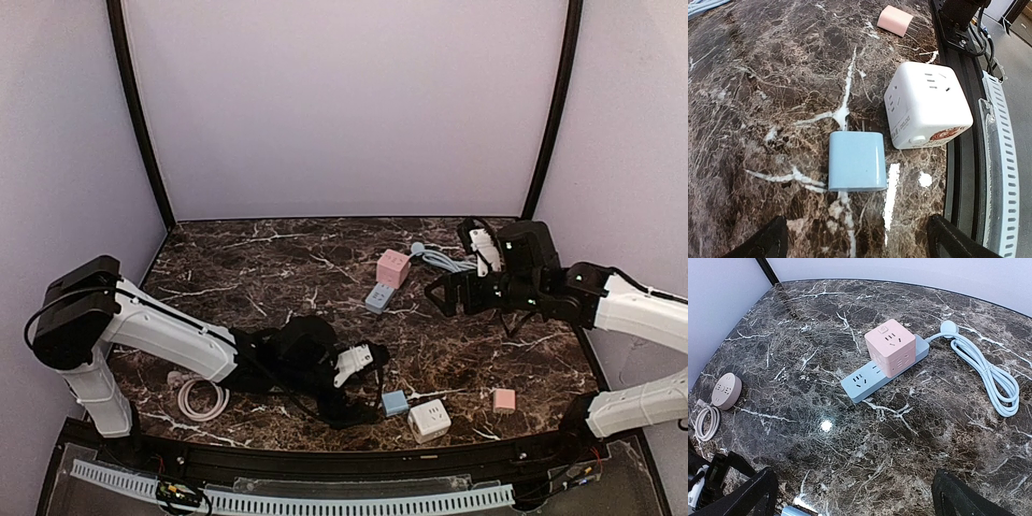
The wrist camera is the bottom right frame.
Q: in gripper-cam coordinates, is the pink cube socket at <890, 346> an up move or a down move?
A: up
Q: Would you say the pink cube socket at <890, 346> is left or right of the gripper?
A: right
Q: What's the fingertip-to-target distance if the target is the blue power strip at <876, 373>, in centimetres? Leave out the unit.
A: 23.3
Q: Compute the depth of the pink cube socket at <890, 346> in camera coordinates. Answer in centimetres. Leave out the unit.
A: 25.7
